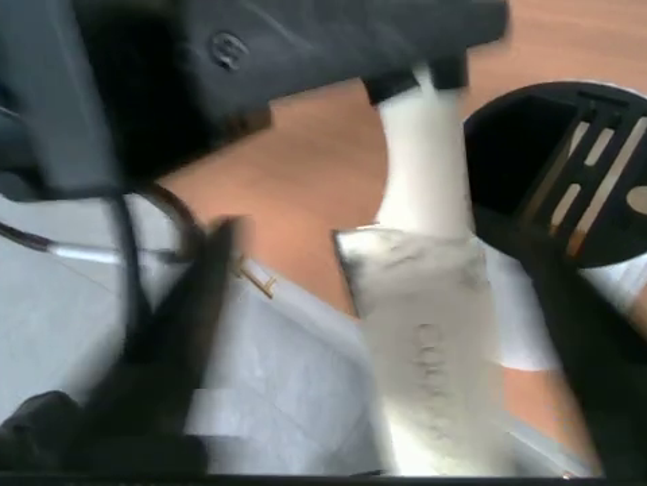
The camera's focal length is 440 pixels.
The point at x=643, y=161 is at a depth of 24 centimetres.
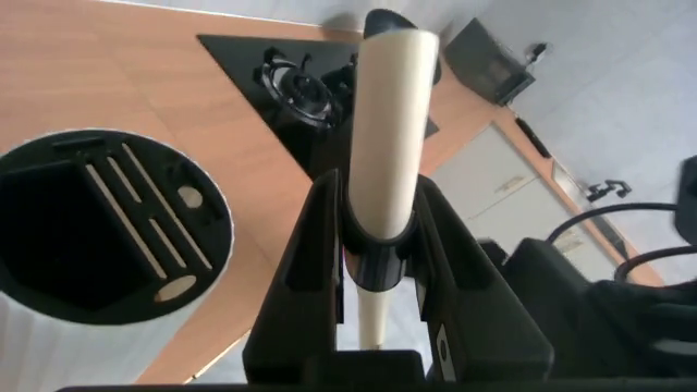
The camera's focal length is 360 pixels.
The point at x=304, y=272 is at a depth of 8 centimetres.
